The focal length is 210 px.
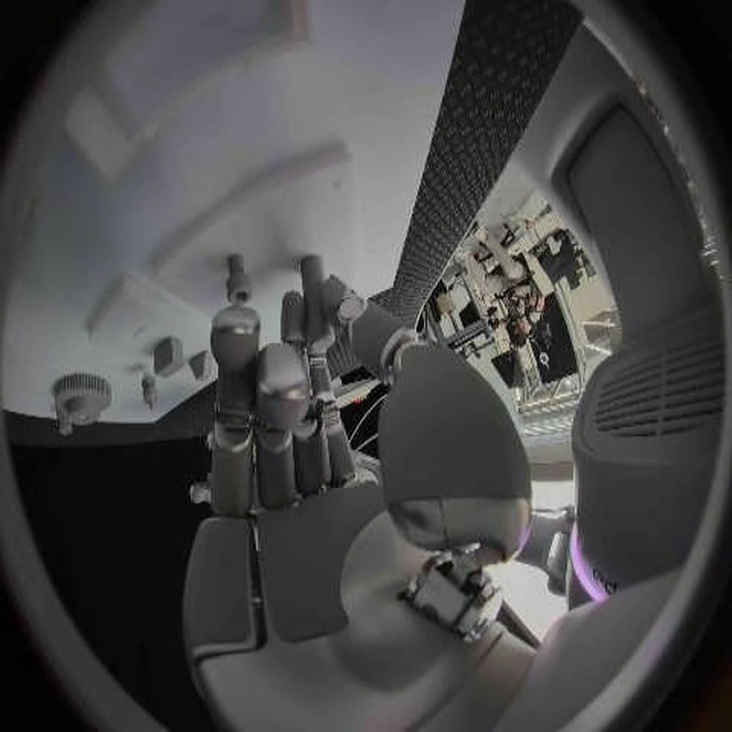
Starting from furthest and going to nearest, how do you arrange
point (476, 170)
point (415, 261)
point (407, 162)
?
1. point (415, 261)
2. point (476, 170)
3. point (407, 162)

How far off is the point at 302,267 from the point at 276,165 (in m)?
0.057

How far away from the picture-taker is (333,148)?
0.073m

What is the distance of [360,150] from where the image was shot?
79 mm

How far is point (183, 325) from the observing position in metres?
0.111

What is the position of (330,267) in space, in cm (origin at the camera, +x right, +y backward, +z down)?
(-2.4, -15.0, -6.1)

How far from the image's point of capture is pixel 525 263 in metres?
1.872

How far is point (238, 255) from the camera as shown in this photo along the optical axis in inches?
3.70

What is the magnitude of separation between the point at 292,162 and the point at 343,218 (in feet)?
0.159

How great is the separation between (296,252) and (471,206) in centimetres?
16.8

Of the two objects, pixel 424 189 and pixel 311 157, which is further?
pixel 424 189

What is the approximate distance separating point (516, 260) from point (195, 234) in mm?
2819

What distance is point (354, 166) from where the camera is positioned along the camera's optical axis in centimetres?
8.6

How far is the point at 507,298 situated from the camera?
6.840 feet

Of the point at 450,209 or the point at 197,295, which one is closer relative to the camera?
the point at 197,295

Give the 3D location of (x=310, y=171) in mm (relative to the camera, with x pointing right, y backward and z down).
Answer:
(-24, -77, -72)

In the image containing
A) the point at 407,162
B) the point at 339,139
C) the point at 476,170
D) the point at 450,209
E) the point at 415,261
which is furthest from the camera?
the point at 415,261

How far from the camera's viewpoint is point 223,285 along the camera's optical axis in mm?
106

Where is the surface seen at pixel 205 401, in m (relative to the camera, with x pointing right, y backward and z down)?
(-0.246, -0.266, 0.045)

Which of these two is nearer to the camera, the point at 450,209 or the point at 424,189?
the point at 424,189

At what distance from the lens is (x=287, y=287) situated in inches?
5.69

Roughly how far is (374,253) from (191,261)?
13.5 centimetres

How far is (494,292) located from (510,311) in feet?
1.097
